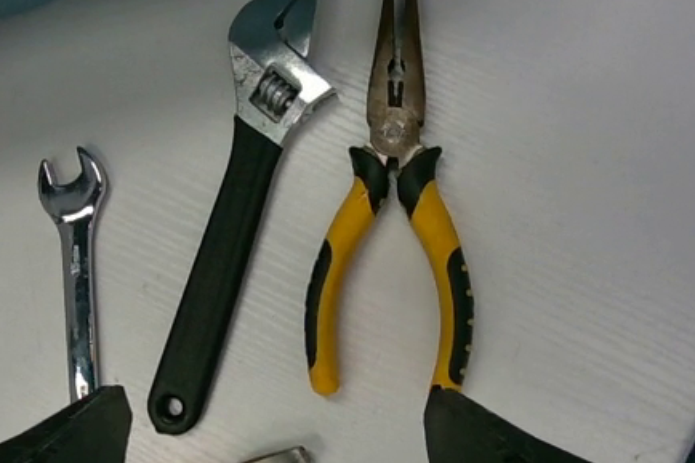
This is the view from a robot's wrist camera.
### Horizontal position check: is the yellow-handled long-nose pliers at (394, 156) right or left of the black-handled adjustable wrench at (228, 236) in the image?
A. right
B. left
A

### In screen terms, is the black-handled adjustable wrench at (228, 236) up or down from the yellow-handled long-nose pliers at (394, 156)?
A. up
B. down
B

